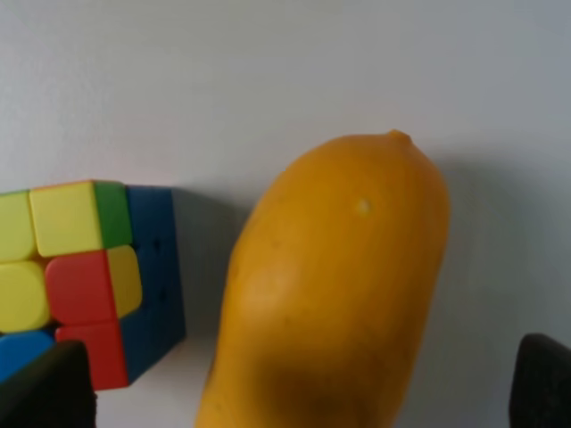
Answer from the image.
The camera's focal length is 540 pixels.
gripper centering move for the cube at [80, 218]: 6 cm to the left, 2 cm up
